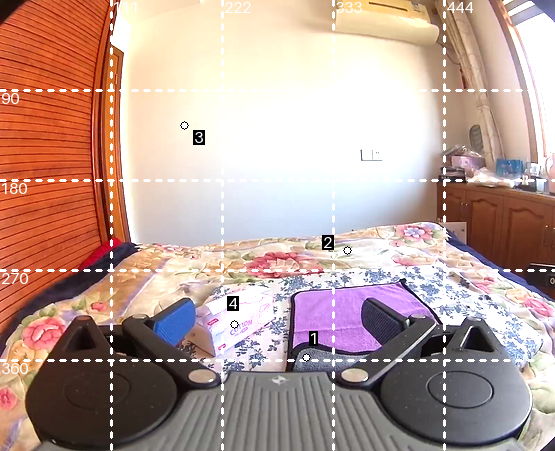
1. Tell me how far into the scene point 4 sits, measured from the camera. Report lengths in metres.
0.42 metres.
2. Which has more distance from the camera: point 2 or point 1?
Point 2.
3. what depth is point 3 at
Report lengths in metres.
1.72 metres.
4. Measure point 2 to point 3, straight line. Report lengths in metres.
1.52 metres.
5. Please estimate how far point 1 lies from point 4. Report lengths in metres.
0.14 metres.
